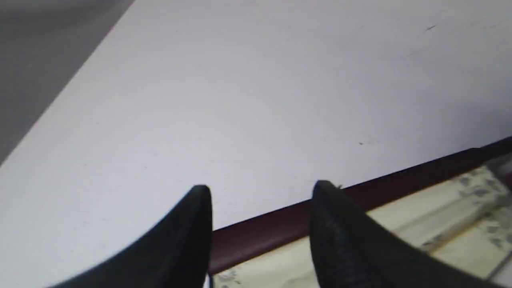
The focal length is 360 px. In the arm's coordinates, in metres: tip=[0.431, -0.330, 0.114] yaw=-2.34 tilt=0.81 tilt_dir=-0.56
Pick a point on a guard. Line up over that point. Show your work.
Guard: pixel (280, 228)
Going straight down, the gripper lands at: (297, 254)
Gap right in the image ≈ -0.011 m
Gap up in the image ≈ 0.017 m
Image right, in the arm's axes = (cos(yaw), sin(yaw)) = (cos(-2.34), sin(-2.34)) = (-0.696, -0.718)
Image up, in the arm's axes = (-sin(yaw), cos(yaw)) = (0.718, -0.696)
Move = gap right * image right + gap up * image up = -0.011 * (-0.696, -0.718) + 0.017 * (0.718, -0.696) = (0.020, -0.004) m
Target = tip + move = (0.431, -0.330) + (0.020, -0.004) = (0.451, -0.334) m
Length of the move = sqrt(0.020^2 + (-0.004)^2) = 0.02040 m
Lined up to begin with (within 0.02 m)? 0.02040 >= 0.02, so no
